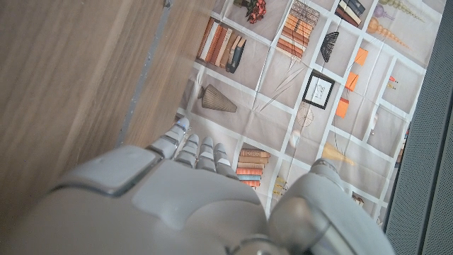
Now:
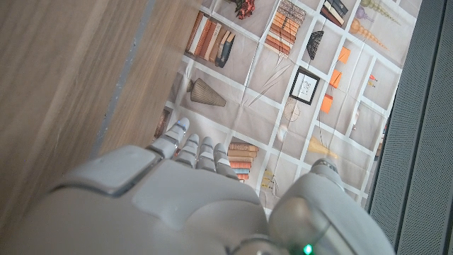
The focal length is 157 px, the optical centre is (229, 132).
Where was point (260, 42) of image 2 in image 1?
[272, 46]
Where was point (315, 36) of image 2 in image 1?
[329, 37]
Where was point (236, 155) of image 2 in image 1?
[247, 161]
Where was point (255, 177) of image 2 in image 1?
[266, 184]
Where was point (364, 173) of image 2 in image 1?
[383, 180]
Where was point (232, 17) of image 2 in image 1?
[243, 22]
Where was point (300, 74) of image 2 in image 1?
[314, 78]
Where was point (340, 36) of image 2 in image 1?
[356, 36]
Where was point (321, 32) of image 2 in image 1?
[336, 33]
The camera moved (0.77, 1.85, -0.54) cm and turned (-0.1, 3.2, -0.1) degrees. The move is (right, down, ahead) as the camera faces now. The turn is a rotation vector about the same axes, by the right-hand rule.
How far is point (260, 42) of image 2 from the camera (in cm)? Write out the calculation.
Match in image 1: (272, 46)
Lens distortion: small, but non-square pixels can throw off triangulation
Depth by eye: about 56.6 cm
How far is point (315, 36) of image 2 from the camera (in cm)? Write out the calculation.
Match in image 1: (329, 37)
Lens distortion: small, but non-square pixels can throw off triangulation
Depth by eye: about 60.2 cm
